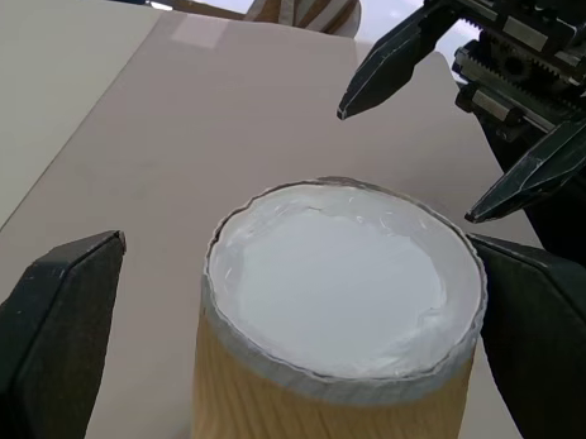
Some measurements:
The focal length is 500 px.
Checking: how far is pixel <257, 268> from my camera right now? 3.4 inches.
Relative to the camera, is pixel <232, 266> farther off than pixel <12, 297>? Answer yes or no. Yes.
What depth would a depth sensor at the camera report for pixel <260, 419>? 3.1 inches.
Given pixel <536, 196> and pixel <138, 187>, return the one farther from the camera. Pixel <138, 187>.
